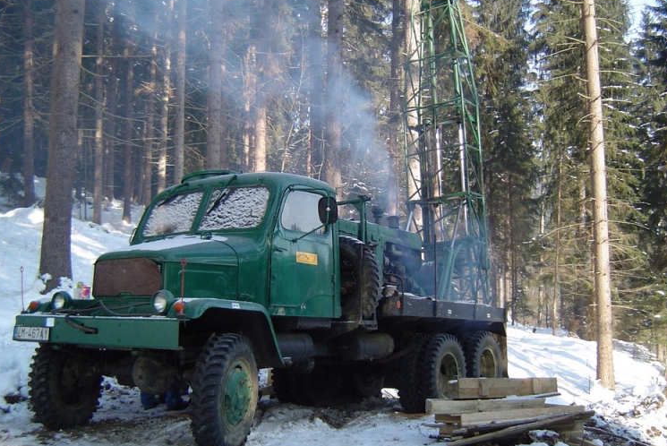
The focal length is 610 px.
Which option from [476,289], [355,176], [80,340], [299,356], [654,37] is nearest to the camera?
[80,340]

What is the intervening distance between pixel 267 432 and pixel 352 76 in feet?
67.9

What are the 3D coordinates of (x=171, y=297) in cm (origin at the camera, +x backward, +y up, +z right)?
(-533, -65, -141)

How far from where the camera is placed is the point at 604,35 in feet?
59.2

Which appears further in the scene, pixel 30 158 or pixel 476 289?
pixel 30 158

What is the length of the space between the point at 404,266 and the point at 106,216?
26.2m

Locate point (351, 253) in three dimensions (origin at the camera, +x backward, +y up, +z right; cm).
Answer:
(-804, -41, 24)

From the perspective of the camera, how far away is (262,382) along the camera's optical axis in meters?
10.1

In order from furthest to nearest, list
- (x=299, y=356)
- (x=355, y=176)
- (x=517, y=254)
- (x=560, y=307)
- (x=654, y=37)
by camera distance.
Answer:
(x=560, y=307)
(x=355, y=176)
(x=517, y=254)
(x=654, y=37)
(x=299, y=356)

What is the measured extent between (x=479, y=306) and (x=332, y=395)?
2.83 metres

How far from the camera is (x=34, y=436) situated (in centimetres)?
586

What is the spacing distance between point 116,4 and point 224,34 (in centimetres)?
876

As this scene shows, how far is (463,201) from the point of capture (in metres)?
12.2

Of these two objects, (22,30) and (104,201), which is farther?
(104,201)

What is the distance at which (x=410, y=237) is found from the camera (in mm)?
10471

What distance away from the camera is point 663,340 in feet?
63.3

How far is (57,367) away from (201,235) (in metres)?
1.97

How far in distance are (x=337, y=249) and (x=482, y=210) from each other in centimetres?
602

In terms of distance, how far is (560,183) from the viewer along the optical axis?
2549 centimetres

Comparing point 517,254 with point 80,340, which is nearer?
point 80,340

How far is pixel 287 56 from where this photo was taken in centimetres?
2440

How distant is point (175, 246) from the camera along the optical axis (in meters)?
5.99

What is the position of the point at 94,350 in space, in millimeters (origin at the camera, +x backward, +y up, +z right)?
(-6338, -1324, -2480)
